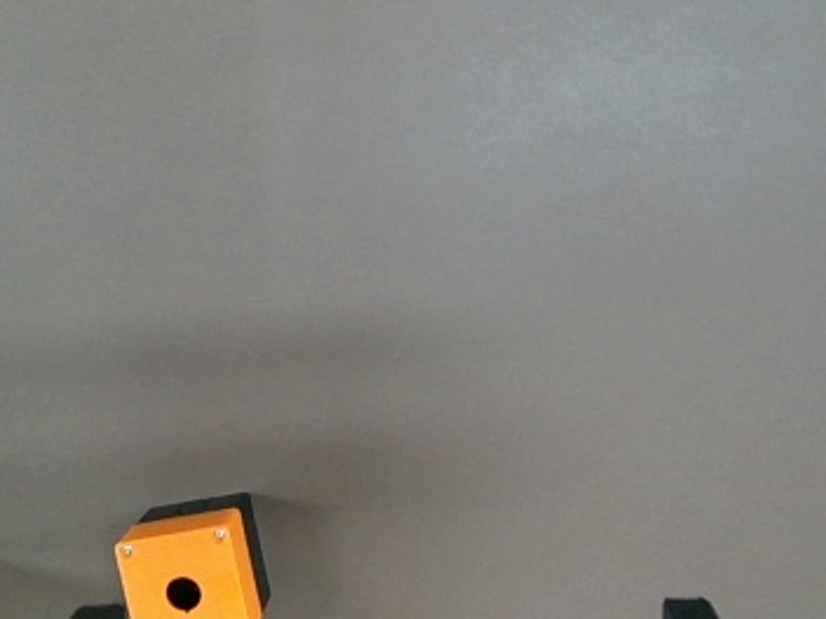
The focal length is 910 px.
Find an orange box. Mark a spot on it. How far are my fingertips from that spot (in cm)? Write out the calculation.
Where the fingertips would meet: at (396, 615), depth: about 16.4 cm
Orange box: at (193, 573), depth: about 55.4 cm
Ahead = object depth - fingertip depth = 55.4 - 16.4 = 39.0 cm
Right of the fingertips: about -15.0 cm
Down from the fingertips: about 11.7 cm
Straight-line distance = sqrt(ahead^2 + right^2 + down^2) = sqrt(39.0^2 + (-15.0)^2 + 11.7^2) = 43.4 cm
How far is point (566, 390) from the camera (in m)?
0.605
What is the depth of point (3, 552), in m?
0.617
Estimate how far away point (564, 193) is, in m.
0.590
